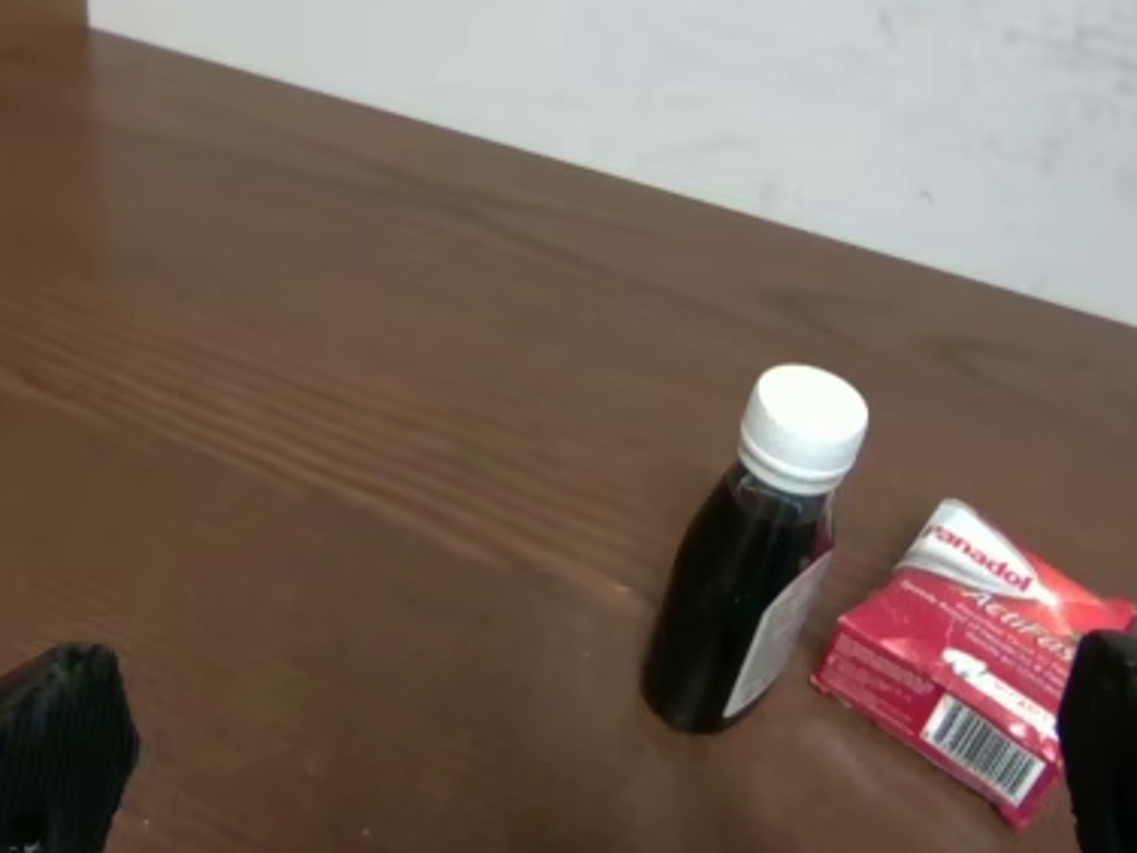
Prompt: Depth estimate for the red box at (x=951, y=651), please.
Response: Maybe 28.8 cm.

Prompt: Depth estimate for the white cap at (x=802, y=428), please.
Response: Maybe 24.0 cm.

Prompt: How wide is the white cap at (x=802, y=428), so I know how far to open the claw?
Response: About 2.8 cm, judging by the image.

